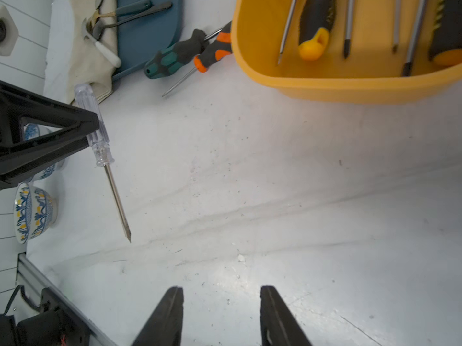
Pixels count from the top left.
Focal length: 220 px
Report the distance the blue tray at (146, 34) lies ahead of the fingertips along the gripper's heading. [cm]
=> The blue tray at (146, 34): 33.3cm.
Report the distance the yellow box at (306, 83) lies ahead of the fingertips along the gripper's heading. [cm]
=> The yellow box at (306, 83): 8.4cm.
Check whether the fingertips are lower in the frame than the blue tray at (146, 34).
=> Yes.
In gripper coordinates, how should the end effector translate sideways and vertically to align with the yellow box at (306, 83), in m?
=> In the tool frame, pointing the fingers straight at the yellow box at (306, 83) calls for a shift of 0.053m to the right and 0.075m up.
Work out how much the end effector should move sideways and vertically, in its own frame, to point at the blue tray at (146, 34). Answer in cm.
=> To center the blue tray at (146, 34) on the tool axis, the gripper moves 11.9cm to the left and 11.9cm up.
